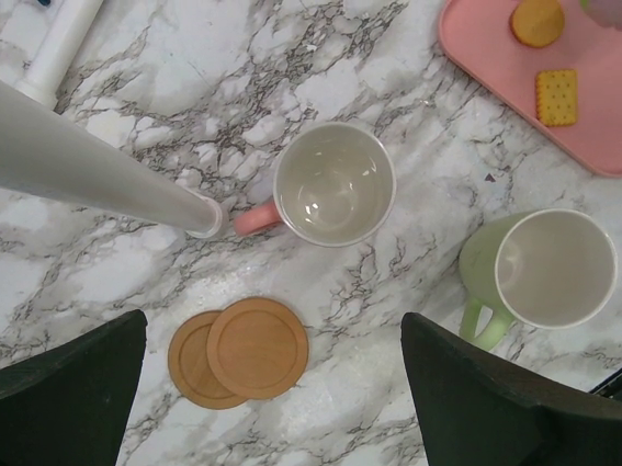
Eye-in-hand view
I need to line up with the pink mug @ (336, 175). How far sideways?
Right 45 mm.
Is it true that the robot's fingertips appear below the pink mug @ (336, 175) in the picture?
Yes.
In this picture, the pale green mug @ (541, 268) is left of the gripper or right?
Right.
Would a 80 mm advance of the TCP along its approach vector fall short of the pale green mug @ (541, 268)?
Yes.
